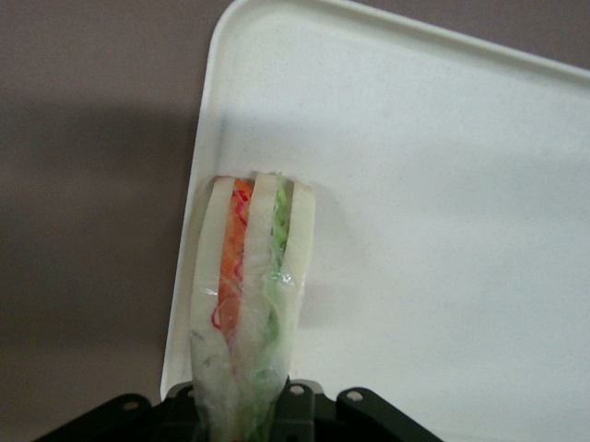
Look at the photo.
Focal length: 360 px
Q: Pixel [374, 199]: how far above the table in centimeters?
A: 0.0
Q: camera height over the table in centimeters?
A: 20.2
